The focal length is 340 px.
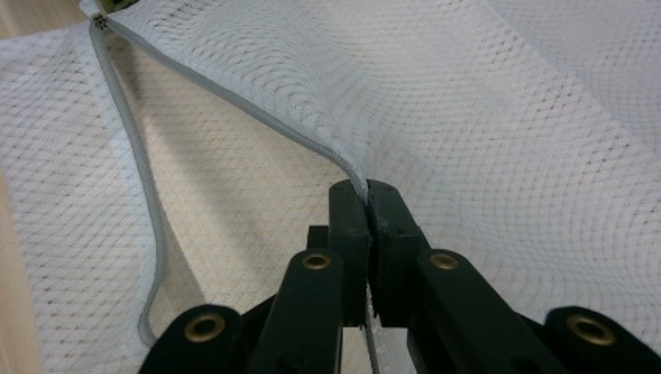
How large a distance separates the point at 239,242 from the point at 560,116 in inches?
8.17

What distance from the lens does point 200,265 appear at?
0.173 metres

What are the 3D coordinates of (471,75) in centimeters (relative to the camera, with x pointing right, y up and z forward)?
(9.4, 7.4, 22.1)

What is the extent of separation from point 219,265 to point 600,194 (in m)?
0.220

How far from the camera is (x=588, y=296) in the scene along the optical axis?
0.176 meters

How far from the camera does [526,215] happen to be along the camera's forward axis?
0.645 ft

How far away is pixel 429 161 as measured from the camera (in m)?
0.202

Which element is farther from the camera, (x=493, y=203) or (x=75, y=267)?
(x=493, y=203)

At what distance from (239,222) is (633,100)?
259mm

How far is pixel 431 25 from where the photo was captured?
22.9cm

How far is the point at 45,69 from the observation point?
0.194 meters

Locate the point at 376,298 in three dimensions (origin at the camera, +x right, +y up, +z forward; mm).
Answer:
(12, -28, 84)

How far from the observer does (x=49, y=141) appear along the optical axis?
0.183m

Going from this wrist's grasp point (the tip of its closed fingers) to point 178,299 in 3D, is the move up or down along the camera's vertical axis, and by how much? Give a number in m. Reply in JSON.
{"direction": "down", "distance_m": 0.047}

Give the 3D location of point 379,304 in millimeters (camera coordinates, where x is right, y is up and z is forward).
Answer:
(12, -29, 83)

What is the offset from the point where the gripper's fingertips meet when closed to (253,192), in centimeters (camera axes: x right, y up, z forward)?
(-5.1, 0.6, 7.5)

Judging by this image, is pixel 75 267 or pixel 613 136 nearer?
pixel 75 267

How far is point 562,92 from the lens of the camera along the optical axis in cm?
21.0

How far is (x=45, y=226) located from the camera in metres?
0.172

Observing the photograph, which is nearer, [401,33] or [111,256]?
[111,256]

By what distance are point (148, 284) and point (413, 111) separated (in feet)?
0.585

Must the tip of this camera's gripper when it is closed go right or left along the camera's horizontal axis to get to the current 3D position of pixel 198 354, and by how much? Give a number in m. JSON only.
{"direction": "left", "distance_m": 0.030}

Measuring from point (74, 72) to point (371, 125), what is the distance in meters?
0.176

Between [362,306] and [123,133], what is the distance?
17.4cm

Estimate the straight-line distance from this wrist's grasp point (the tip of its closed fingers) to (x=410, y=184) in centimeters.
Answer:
9.0
